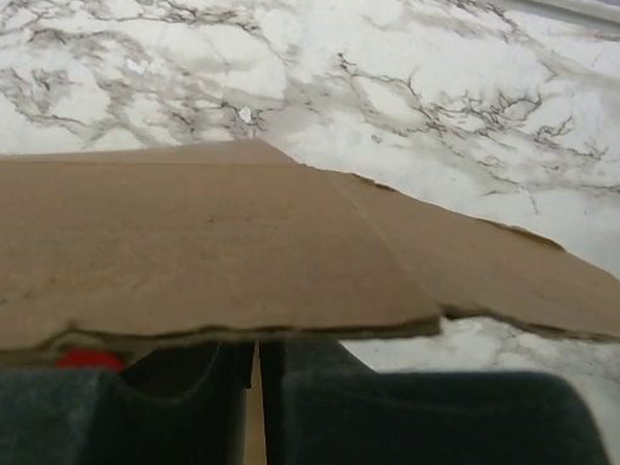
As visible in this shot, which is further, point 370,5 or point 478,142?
point 370,5

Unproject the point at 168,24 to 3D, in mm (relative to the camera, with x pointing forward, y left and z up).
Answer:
(353, 103, 151)

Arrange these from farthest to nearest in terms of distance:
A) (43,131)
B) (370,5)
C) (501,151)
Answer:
1. (370,5)
2. (501,151)
3. (43,131)

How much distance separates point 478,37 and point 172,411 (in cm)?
39.3

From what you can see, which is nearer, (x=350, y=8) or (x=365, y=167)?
(x=365, y=167)

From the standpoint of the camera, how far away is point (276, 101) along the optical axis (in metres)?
0.344

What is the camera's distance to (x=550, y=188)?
34.5 centimetres

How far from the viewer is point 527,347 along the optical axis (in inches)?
12.35

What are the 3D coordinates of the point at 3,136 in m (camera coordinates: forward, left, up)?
(0.318, 0.204, 0.064)

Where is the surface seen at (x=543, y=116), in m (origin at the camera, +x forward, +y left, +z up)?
(0.361, -0.165, 0.083)

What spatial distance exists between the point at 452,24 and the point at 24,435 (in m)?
0.404

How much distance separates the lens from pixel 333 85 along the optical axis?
0.351 metres

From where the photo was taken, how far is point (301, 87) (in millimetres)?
349

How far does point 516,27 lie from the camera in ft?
1.249

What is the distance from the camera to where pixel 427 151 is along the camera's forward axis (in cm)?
34.4

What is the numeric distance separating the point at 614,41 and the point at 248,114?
284 millimetres

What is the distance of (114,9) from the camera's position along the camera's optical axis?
0.353 m

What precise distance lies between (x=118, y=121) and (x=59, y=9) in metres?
0.105

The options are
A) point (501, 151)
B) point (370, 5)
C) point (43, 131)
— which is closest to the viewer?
point (43, 131)

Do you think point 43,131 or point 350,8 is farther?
point 350,8

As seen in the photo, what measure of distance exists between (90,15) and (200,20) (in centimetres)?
8.0

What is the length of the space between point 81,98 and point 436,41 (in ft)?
0.844

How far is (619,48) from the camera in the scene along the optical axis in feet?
1.259
